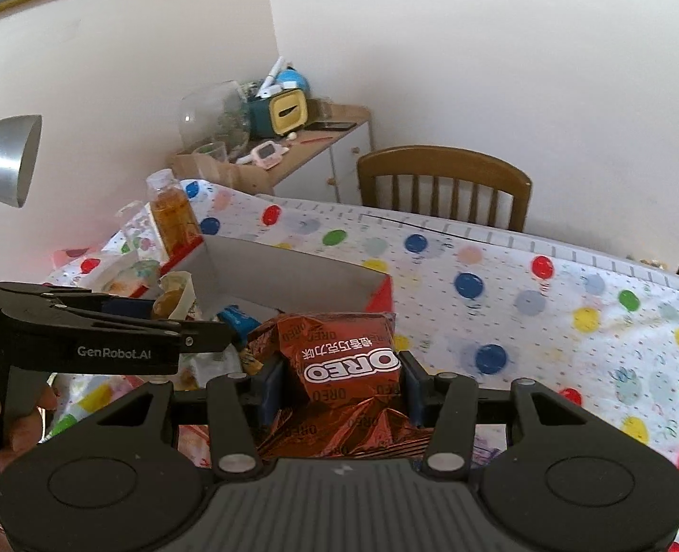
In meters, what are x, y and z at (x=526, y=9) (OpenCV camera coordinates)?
(0.538, -0.766, 0.700)

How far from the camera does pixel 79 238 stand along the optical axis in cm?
67.3

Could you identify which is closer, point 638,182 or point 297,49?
point 638,182

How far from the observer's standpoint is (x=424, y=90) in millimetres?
1017

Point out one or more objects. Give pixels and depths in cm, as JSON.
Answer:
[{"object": "cookie bag", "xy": [345, 360], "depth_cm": 11.8}]

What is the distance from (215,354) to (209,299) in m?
0.339

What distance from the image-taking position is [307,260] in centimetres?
39.0

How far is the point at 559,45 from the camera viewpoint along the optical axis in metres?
0.721

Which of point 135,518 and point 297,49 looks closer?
point 135,518

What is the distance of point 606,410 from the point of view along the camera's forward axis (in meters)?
0.284

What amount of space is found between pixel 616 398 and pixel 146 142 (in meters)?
1.066

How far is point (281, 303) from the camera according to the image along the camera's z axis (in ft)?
1.491

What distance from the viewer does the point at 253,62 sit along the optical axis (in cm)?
103.5

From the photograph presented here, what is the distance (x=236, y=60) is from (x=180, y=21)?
0.850 ft

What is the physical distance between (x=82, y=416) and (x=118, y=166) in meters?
0.638

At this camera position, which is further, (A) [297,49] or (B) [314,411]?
(A) [297,49]

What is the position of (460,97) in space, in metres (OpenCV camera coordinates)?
(0.383, -0.563, 0.978)

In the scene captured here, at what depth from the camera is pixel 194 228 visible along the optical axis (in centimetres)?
53.2
